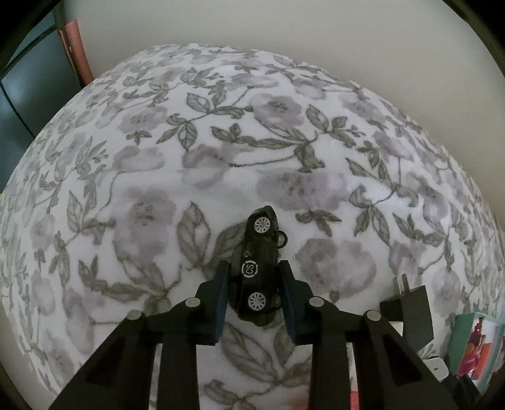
What's the minimum gripper opening that fits around the black toy car at column 253, row 295?

0.03 meters

Of the two, the black toy car at column 253, row 295 and the floral bedspread at column 123, row 207, which is closest to the camera?

the black toy car

